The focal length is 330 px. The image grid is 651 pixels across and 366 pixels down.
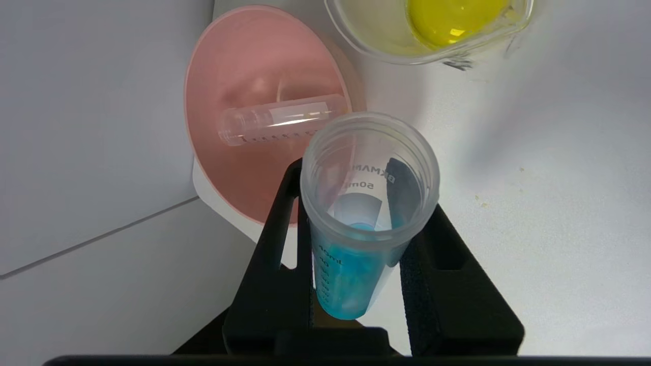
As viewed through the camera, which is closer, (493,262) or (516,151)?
(516,151)

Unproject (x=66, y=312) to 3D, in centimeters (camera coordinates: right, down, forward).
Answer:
(-26.4, 13.7, 33.6)

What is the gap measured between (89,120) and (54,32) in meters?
0.07

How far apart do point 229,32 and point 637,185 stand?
0.880 feet

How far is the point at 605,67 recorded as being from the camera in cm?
17.9

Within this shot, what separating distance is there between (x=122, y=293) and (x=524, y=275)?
42.5 cm

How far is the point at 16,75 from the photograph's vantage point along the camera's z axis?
211mm

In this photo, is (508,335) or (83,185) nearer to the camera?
(508,335)

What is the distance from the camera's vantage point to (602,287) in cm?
21.1

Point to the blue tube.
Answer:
[356,239]

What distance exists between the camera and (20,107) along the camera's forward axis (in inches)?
8.68

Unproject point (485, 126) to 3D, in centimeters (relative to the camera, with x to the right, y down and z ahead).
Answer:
(11.0, -3.6, 22.0)

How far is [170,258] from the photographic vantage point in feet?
1.46

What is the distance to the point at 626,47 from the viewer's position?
173 millimetres

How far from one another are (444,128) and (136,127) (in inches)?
10.59

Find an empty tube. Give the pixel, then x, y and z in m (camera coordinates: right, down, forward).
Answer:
[282, 120], at (-0.031, -0.046, 0.249)

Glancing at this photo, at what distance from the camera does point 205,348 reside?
28.46 inches

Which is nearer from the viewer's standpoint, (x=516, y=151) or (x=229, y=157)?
(x=516, y=151)

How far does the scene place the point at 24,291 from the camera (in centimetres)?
28.6
